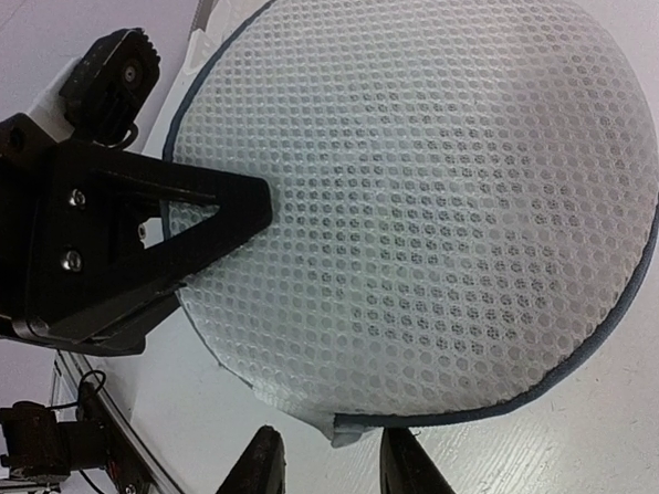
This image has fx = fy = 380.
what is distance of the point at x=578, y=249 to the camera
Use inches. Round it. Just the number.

3

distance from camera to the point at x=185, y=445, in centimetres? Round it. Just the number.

33

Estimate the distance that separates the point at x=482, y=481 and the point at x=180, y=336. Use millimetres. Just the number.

303

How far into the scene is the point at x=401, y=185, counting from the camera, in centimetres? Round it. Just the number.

10

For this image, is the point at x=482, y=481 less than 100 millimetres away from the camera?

No.

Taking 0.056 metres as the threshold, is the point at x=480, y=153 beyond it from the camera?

Yes.

